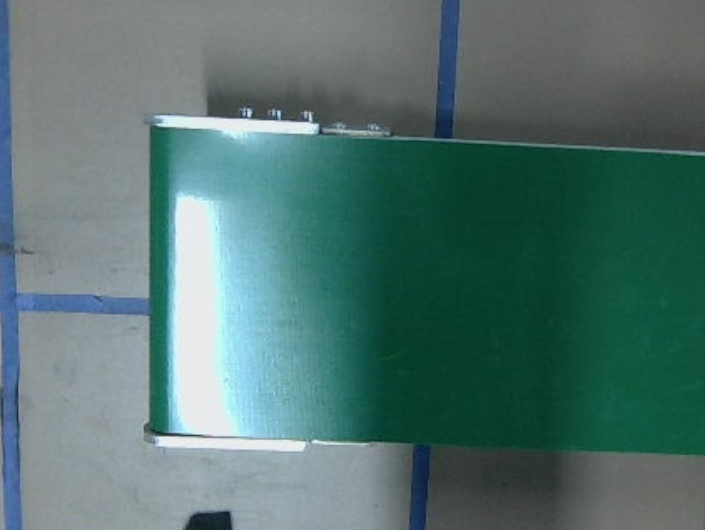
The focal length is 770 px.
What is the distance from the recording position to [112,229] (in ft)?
1.455

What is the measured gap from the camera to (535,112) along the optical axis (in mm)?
419

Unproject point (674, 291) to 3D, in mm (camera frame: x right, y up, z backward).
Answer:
(155, -13, -364)

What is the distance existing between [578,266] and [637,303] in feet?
0.112

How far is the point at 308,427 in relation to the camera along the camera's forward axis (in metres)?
0.382

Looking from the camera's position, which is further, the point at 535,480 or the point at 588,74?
the point at 535,480

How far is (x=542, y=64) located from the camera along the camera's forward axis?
16.30 inches

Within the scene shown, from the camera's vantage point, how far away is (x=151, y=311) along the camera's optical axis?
382 mm

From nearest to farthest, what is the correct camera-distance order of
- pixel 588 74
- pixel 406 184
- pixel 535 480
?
pixel 406 184
pixel 588 74
pixel 535 480

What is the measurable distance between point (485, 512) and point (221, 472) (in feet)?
0.521

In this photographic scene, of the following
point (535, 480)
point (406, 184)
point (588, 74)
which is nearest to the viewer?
point (406, 184)

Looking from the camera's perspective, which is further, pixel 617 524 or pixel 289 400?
pixel 617 524

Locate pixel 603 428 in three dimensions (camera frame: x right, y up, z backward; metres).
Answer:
(0.123, -0.081, -0.375)

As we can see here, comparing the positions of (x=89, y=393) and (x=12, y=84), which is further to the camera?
(x=89, y=393)

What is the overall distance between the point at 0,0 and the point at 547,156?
0.988ft

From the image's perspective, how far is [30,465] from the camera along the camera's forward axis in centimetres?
47.2

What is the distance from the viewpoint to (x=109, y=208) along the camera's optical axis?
0.441 meters

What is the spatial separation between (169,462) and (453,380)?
191 millimetres

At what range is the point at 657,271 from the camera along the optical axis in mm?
362

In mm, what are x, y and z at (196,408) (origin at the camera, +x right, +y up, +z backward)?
(-75, -70, -384)

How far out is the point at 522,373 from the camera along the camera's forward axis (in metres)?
0.373

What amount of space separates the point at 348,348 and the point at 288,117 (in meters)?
0.135

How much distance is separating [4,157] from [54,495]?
19.9 cm
